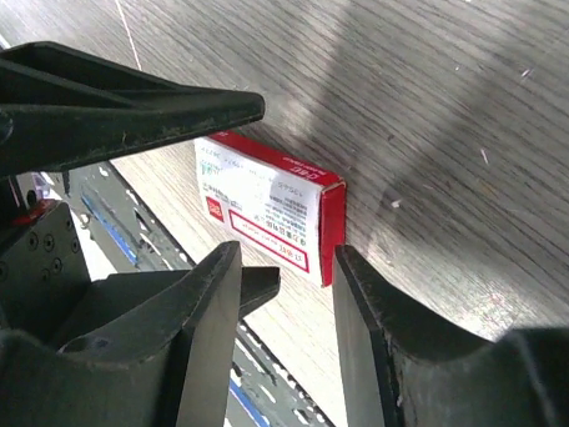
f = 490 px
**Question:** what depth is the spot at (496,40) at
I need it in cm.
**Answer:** about 10 cm

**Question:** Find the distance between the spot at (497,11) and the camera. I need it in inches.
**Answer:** about 4 in

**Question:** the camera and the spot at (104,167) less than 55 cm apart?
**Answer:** yep

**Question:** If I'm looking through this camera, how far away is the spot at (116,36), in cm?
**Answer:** about 23 cm

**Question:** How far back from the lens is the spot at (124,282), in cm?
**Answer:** about 20 cm

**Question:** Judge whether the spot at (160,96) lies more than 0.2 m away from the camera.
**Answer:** nope

